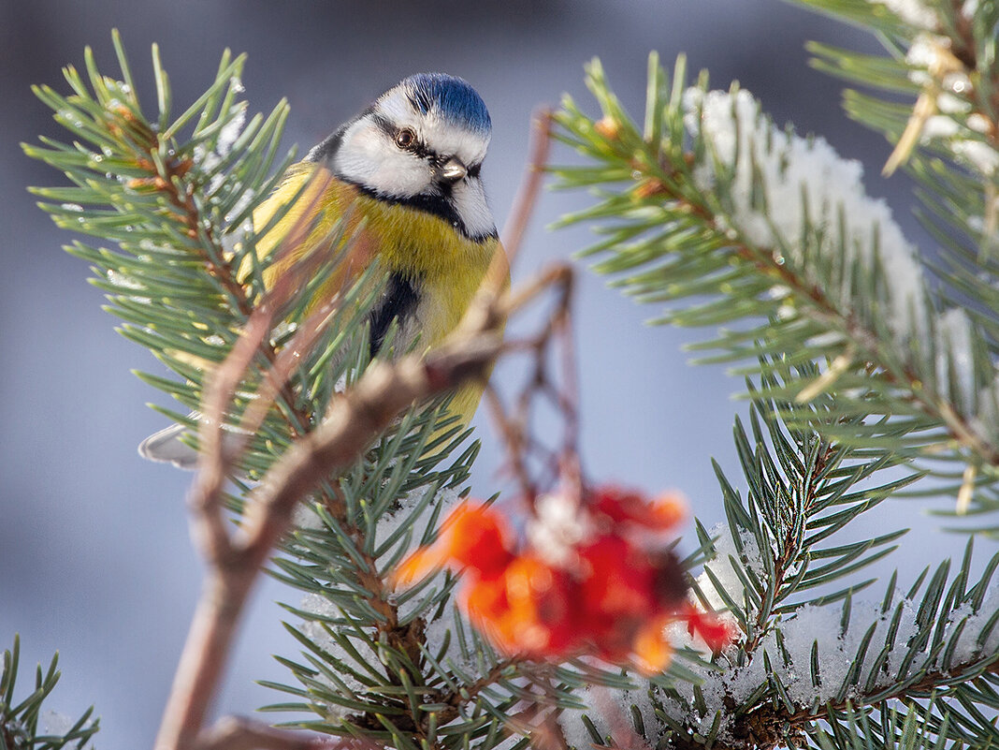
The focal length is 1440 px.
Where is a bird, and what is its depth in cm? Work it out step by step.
Location: (391, 220)
Edge pixels: (193, 466), (471, 88)
Size in the image = sqrt((471 - 193)**2 + (466 - 88)**2) = 469 px
True size ~ 9.2 cm
Distance = focal length * true size / size in the image = 1440 * 9.2 / 469 = 28.2 cm
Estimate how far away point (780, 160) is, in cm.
15.9
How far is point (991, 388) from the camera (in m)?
0.157
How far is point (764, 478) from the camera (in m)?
0.191
